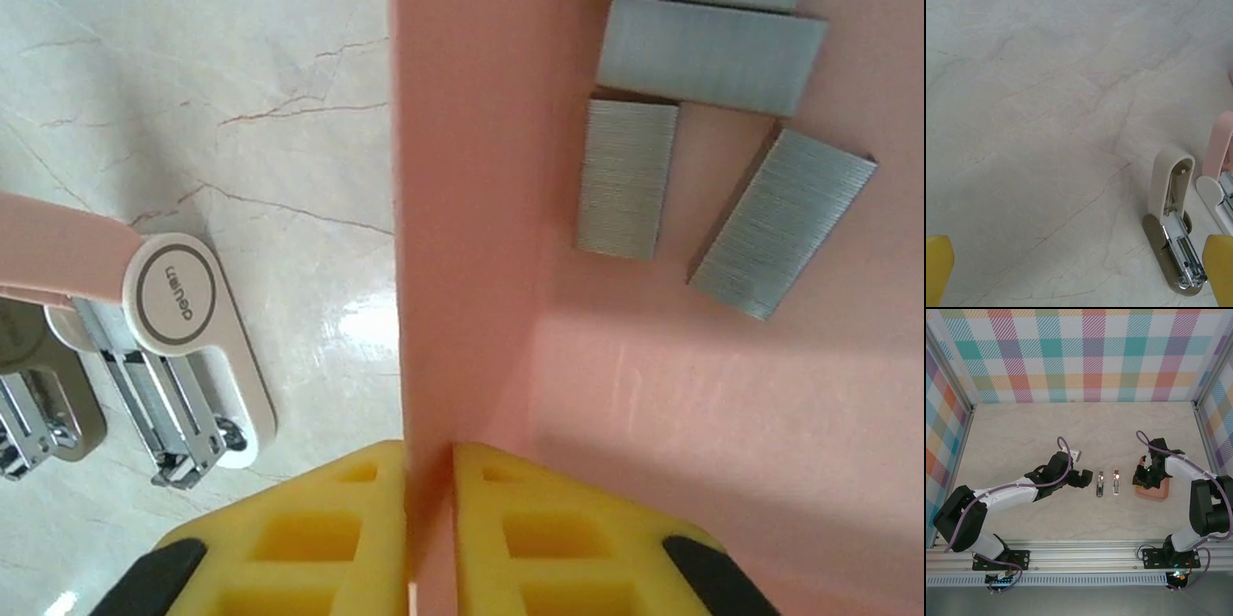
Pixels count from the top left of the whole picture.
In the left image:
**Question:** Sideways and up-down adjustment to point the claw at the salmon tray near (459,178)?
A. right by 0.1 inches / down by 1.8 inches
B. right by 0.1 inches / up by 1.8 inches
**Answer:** B.

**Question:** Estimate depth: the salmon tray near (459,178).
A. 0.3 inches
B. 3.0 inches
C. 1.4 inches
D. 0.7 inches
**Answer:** B.

